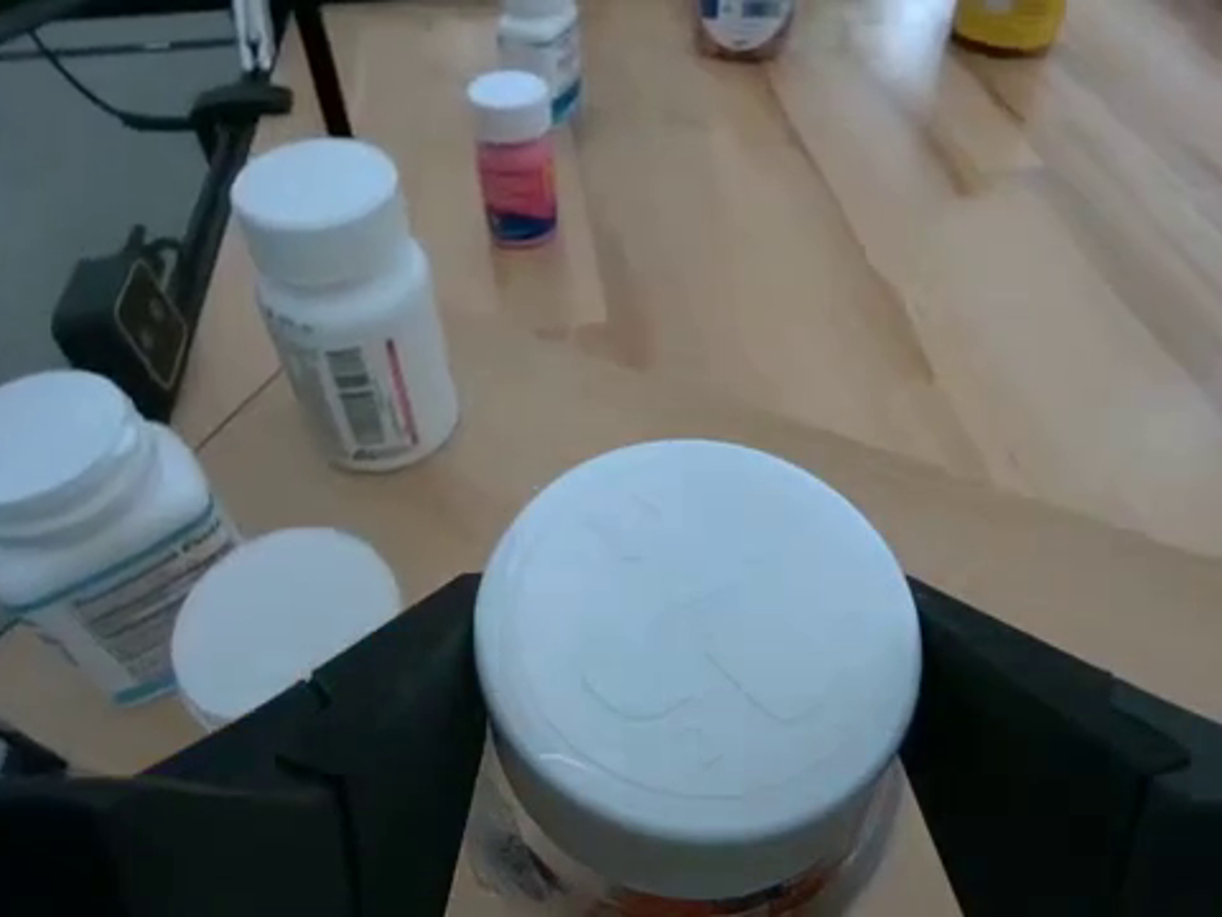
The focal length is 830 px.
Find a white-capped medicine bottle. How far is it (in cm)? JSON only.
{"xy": [319, 205], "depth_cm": 21.1}
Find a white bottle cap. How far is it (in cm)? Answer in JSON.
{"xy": [296, 597], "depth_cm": 16.2}
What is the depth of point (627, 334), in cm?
38.6
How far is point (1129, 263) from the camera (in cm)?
42.1
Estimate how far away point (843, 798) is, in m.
0.079
